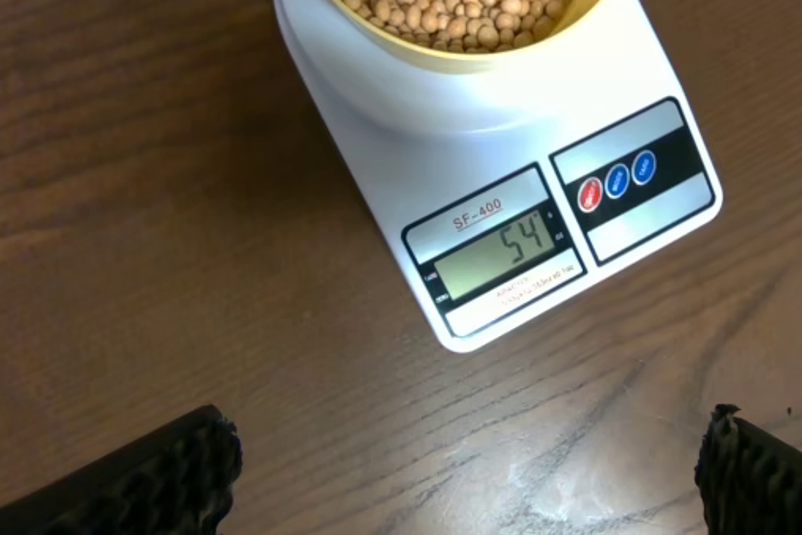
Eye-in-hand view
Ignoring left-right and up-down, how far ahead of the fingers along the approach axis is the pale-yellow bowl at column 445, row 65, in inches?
About 5.1 inches.
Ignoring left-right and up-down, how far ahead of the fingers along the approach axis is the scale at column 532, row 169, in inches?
About 5.9 inches.
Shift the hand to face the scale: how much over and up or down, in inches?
Right: 1.0 inches; up: 0.4 inches.
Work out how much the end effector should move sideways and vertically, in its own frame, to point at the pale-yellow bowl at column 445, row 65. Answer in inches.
Left: 0.4 inches; up: 2.2 inches.
